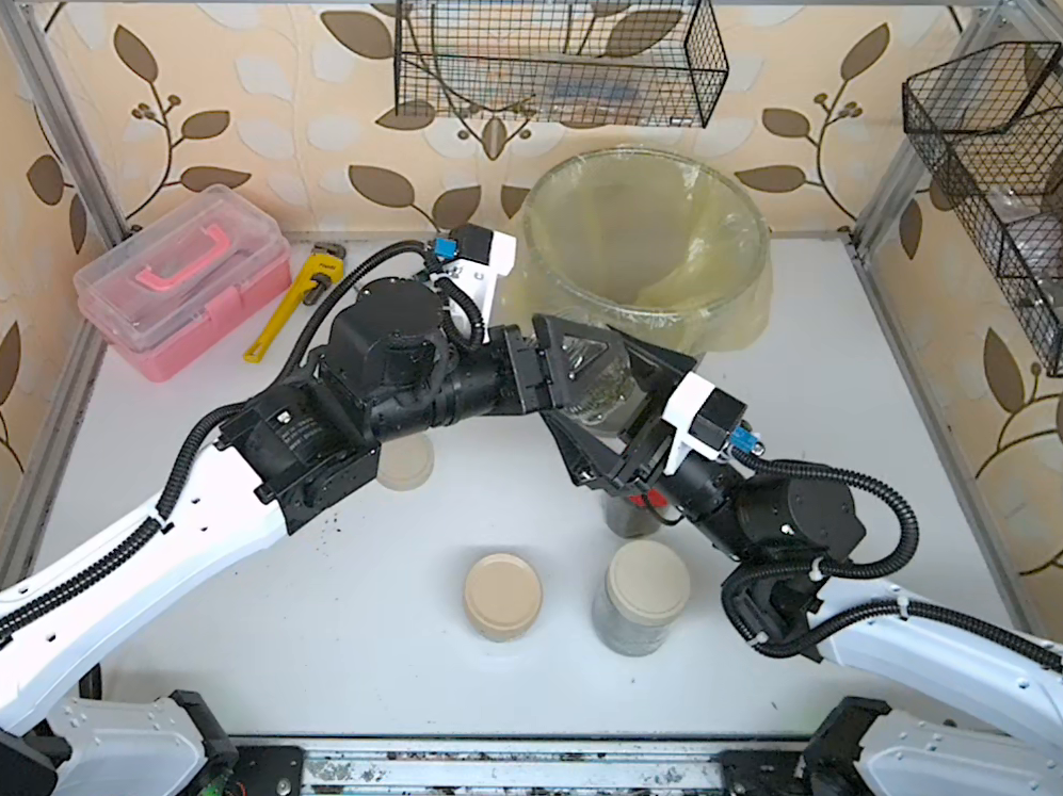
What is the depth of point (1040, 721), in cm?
46.0
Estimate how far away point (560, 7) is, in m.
0.94
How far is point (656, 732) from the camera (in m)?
0.80
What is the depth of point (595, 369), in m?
0.59
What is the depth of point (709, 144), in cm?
113.1
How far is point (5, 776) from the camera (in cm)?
40.7
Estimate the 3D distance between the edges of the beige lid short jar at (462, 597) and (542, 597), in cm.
8.2
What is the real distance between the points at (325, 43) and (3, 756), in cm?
83.9
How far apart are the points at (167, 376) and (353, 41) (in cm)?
51.3
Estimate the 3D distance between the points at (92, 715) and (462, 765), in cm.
39.3
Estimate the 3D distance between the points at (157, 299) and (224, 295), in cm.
8.8
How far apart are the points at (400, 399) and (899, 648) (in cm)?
37.7
